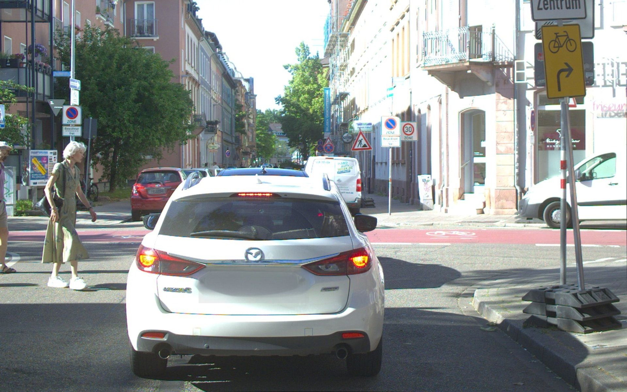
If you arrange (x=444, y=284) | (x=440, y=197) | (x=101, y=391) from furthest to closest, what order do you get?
(x=440, y=197)
(x=444, y=284)
(x=101, y=391)

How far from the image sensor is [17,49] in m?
41.2

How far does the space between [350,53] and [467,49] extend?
143 feet

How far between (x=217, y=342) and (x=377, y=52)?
59139 millimetres

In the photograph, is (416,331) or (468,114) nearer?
(416,331)

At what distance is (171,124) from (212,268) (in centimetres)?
3863

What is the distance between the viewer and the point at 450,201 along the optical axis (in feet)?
116

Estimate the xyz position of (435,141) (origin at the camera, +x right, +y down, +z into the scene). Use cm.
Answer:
(429, -175, 3878)

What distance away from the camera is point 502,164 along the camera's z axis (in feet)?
103

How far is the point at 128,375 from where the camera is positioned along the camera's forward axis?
315 inches

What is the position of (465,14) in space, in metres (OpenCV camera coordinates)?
(4.47, -5.13, 32.50)

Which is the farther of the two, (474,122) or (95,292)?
(474,122)

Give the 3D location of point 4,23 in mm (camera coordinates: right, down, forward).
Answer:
(-10644, -5814, 38799)

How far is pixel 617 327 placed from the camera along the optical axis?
9.45 m

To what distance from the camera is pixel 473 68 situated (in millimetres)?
31629

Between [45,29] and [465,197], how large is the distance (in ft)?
68.2

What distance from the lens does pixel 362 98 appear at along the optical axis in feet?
257

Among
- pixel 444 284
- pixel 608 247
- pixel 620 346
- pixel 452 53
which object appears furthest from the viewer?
pixel 452 53

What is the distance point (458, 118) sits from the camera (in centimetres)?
3288

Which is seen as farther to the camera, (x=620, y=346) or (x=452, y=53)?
(x=452, y=53)

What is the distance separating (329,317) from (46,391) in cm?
207

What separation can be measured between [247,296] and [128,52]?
40.0 meters

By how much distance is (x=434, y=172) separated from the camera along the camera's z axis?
39.0 meters
